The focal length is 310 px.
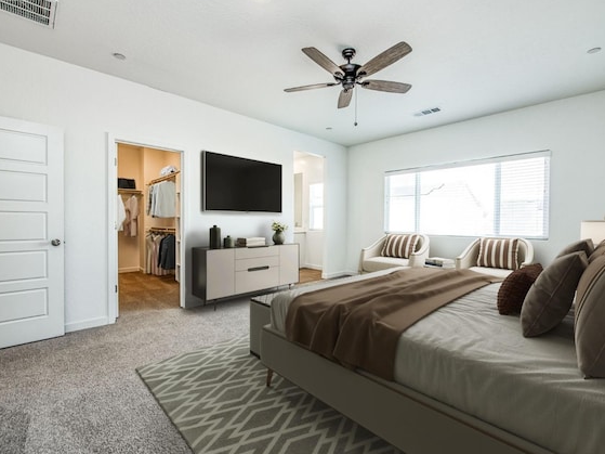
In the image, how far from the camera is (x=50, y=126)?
9.37ft

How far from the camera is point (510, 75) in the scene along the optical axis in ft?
10.5

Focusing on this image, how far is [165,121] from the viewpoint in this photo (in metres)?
3.71

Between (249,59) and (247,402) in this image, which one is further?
(249,59)

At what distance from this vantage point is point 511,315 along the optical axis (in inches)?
65.3

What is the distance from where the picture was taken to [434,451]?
1.23 meters

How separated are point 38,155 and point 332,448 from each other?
11.0 feet

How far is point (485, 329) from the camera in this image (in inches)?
56.6

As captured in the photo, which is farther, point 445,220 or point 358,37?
point 445,220

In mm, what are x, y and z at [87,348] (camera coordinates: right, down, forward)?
(-1887, 1060, 2662)

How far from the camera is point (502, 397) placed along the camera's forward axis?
42.3 inches

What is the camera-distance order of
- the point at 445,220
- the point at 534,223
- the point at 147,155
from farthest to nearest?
the point at 147,155, the point at 445,220, the point at 534,223

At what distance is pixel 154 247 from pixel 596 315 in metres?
6.09

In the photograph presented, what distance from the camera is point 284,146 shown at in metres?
5.09

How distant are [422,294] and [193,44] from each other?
9.08ft

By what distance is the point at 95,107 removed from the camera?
3.20 metres

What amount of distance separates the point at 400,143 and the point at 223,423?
5.05 meters

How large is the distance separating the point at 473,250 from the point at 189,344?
3.90 meters

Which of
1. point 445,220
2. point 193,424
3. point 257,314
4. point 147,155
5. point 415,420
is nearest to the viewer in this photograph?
point 415,420

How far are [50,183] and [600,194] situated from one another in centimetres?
593

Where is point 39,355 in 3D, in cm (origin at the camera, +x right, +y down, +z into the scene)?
(-217, 106, 251)

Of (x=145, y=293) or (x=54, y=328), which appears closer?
(x=54, y=328)

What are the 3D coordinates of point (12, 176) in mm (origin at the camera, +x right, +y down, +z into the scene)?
(-2559, -450, 2667)
